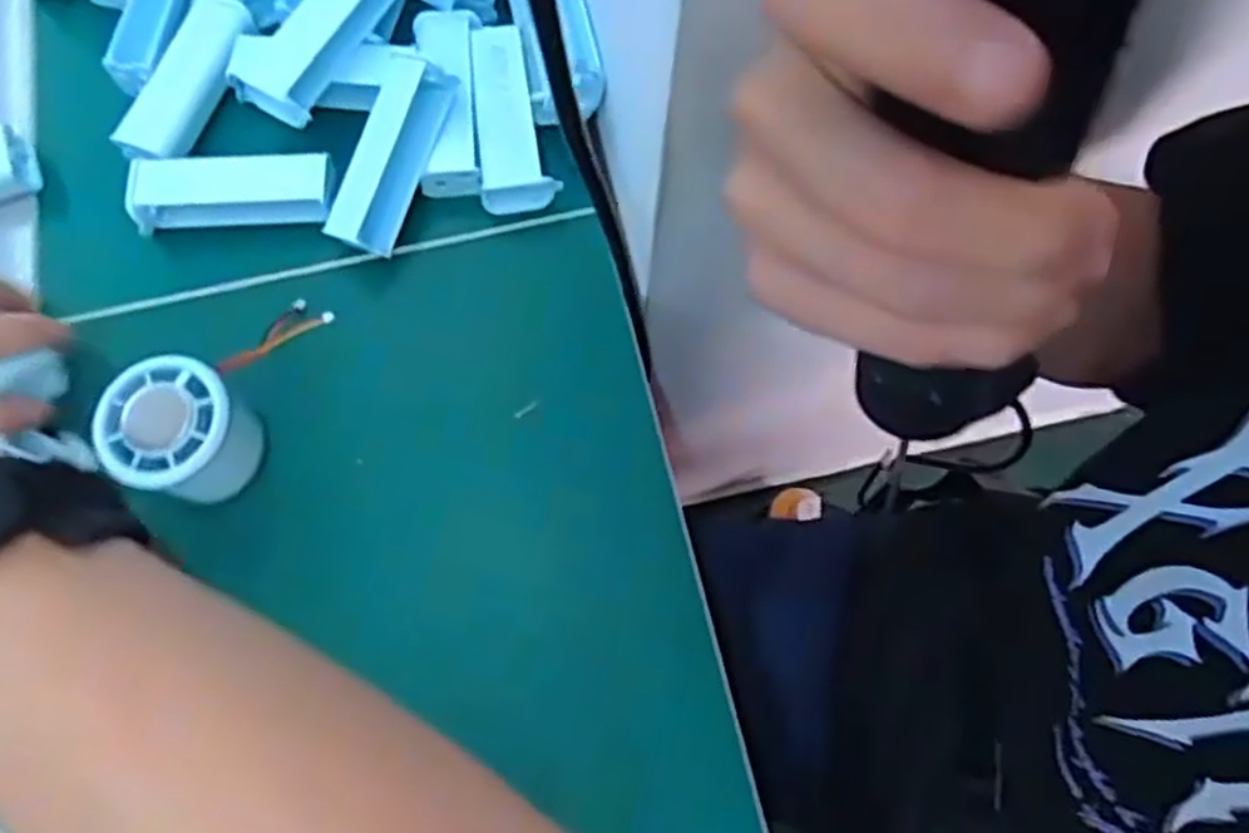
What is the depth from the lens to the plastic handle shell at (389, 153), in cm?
46.1
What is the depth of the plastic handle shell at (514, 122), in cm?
49.5
